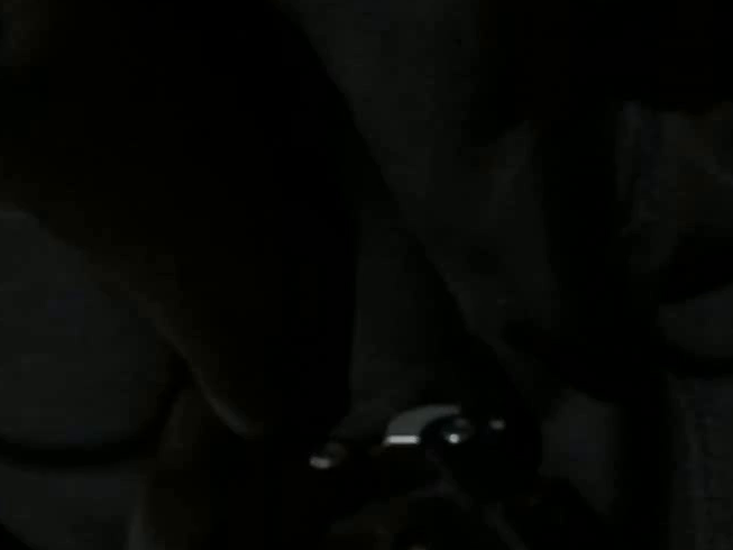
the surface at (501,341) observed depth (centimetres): 14.3
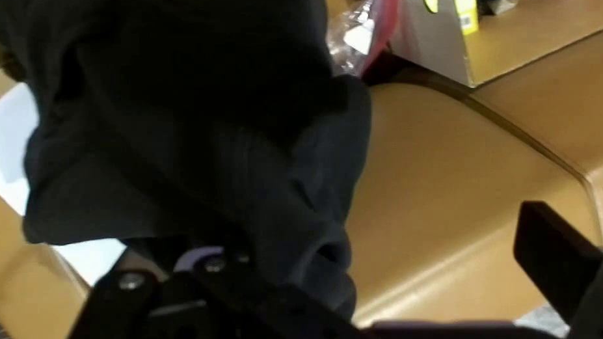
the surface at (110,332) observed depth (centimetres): 9.1
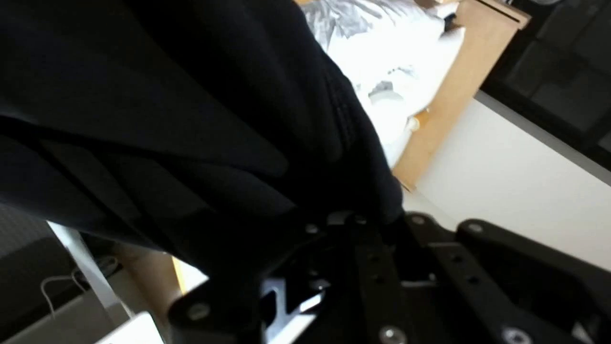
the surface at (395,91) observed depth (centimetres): 224.8
